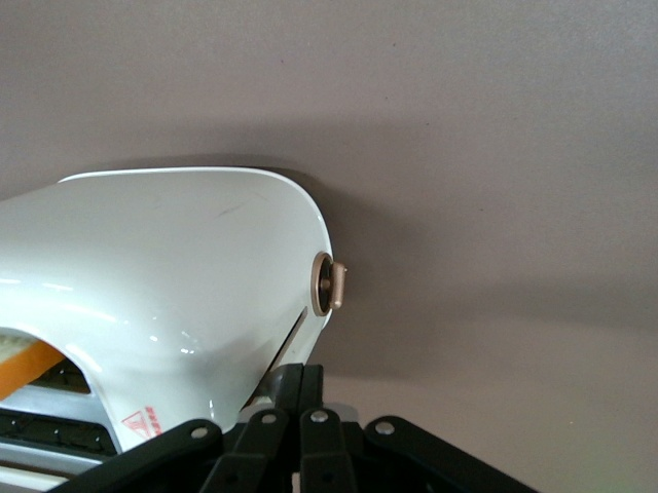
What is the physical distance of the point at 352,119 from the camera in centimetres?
24.5

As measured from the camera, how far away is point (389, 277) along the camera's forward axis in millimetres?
282

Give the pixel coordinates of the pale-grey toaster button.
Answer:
(253, 410)

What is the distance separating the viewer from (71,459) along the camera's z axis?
0.183 metres

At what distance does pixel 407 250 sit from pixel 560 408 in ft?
0.552

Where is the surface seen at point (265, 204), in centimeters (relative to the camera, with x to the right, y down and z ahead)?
(-3.8, -2.4, 22.4)

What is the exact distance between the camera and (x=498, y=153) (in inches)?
9.19

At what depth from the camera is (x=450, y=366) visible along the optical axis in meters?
0.300

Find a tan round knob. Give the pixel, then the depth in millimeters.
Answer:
[331,285], 244 millimeters

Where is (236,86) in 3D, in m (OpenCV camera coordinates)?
(-0.062, -0.103, 0.254)

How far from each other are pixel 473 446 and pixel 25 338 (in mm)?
320

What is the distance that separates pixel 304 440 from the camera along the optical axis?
0.316 feet

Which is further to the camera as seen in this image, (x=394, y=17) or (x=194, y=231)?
(x=394, y=17)

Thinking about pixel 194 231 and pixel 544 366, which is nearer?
pixel 194 231

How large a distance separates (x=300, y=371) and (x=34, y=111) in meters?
0.302

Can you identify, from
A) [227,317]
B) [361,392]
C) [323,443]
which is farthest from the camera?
[361,392]

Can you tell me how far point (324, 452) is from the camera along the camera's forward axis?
90 mm

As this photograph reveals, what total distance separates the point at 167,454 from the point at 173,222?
0.379 ft

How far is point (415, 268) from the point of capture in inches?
10.81
